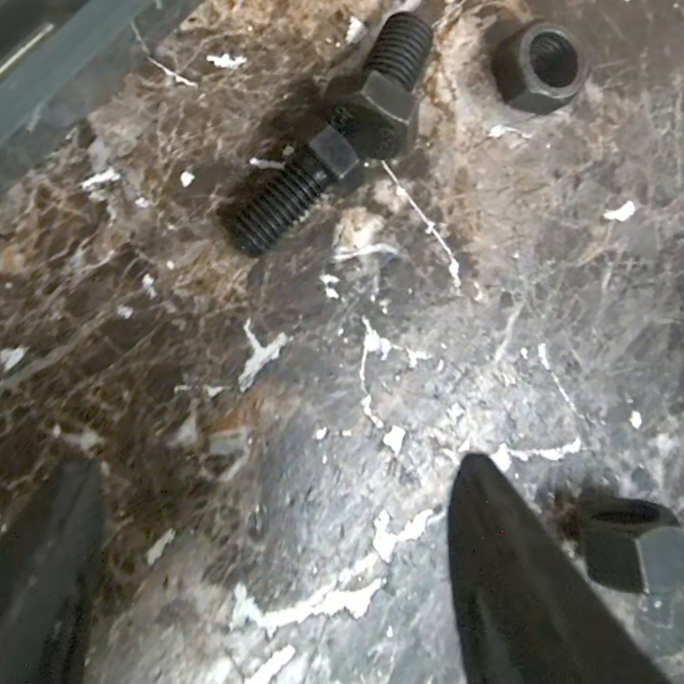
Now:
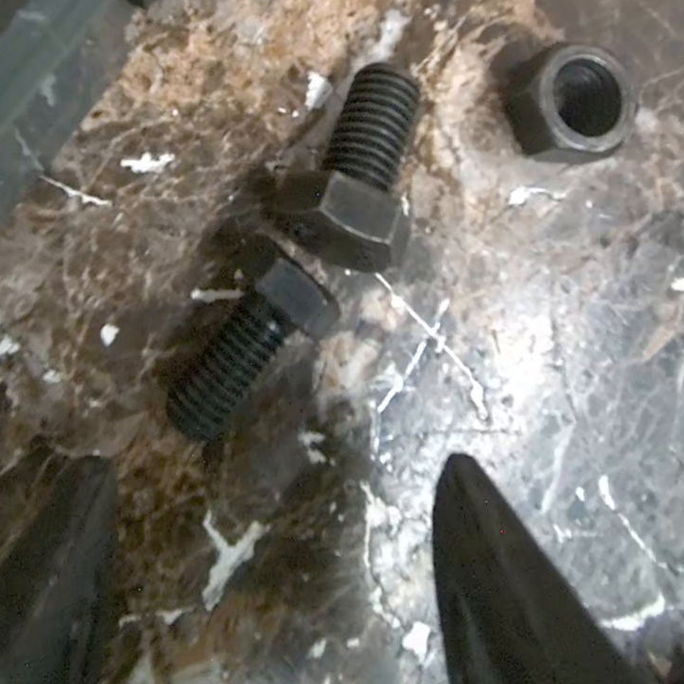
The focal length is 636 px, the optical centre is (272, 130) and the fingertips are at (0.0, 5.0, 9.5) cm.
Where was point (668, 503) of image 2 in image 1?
[589, 371]
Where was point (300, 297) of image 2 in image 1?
[340, 154]
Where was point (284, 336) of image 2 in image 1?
[323, 189]
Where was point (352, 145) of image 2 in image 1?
[386, 54]
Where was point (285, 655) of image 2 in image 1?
[296, 433]
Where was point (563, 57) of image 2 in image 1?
[539, 29]
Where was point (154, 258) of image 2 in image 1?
[225, 130]
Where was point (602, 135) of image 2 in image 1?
[563, 87]
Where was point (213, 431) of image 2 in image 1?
[263, 251]
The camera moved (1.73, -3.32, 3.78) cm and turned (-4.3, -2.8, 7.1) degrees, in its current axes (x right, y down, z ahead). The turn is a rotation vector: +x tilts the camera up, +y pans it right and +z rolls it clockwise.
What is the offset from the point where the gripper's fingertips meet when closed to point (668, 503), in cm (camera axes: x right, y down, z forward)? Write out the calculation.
Match in image 1: (589, 371)
Lens distortion: small
Without the rotation = (589, 371) rotated by (4.3, 2.8, -7.1) degrees = (646, 281)
Parallax in y = 281 - 503 = -222 px
Pixels from centre = 281 - 130 = 151 px
Depth = (focal length · move down - pixels from centre · move ahead) / parallax = (636 · (-3.32) - 151 · 3.78) / (-222) = (-2111.52 - 570.78) / (-222) = -2682.3 / (-222) = 12.1 cm
Right of the camera ≈ 7.6 cm
Down from the camera ≈ 6.7 cm
From the fingertips = (right, down, depth) - fingertips = (7.6, 6.7, 12.1) - (0.0, 5.0, 9.5) = (7.6, 1.7, 2.6) cm
If I closed now, would that point be between the fingertips? no
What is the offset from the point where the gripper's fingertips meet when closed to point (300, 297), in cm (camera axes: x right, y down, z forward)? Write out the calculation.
Match in image 1: (340, 154)
Lens distortion: small
Without the rotation = (340, 154) rotated by (4.3, 2.8, -7.1) degrees = (371, 96)
Parallax in y = 96 - 297 = -201 px
Pixels from centre = 96 - 130 = -34 px
Depth = (focal length · move down - pixels from centre · move ahead) / parallax = (636 · (-3.32) - (-34) · 3.78) / (-201) = (-2111.52 - (-128.52)) / (-201) = -1983 / (-201) = 9.9 cm
Right of the camera ≈ 0.4 cm
Down from the camera ≈ 2.4 cm
From the fingertips = (right, down, depth) - fingertips = (0.4, 2.4, 9.9) - (0.0, 5.0, 9.5) = (0.4, -2.6, 0.4) cm
If I closed now, would that point be between the fingertips? no
